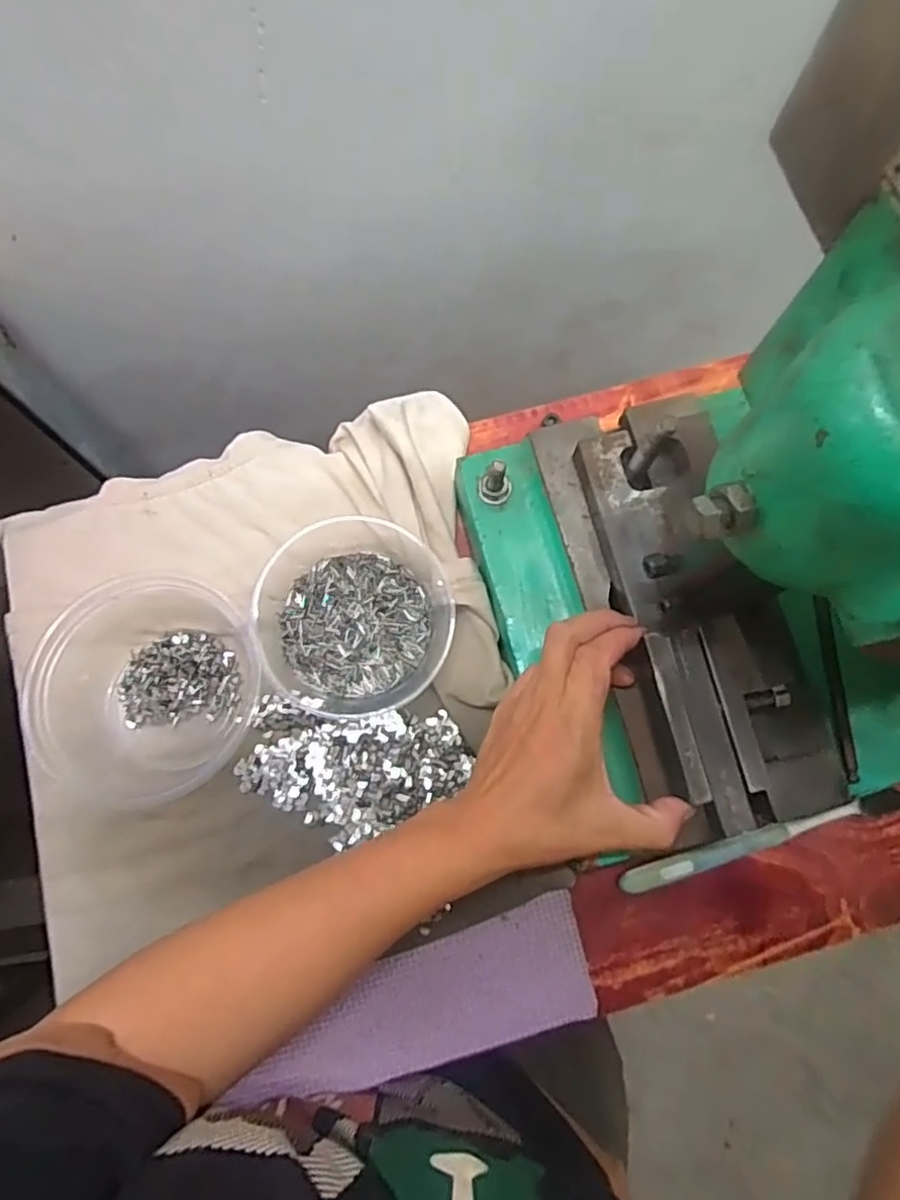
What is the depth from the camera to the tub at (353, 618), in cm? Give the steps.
Edge pixels: (251, 616), (455, 616)
Actual size across the line of sight ≈ 13.2 cm
Size in pixels = 455 − 251 = 204 px
Focal length ≈ 650 px
Depth = focal length × actual size / size in pixels = 650 × 13.2 / 204 = 42.1 cm
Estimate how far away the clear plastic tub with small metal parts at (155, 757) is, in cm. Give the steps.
Edge pixels: (20, 691), (261, 691)
Actual size across the line of sight ≈ 14.9 cm
Size in pixels = 261 − 20 = 241 px
Depth = focal length × actual size / size in pixels = 650 × 14.9 / 241 = 40.2 cm
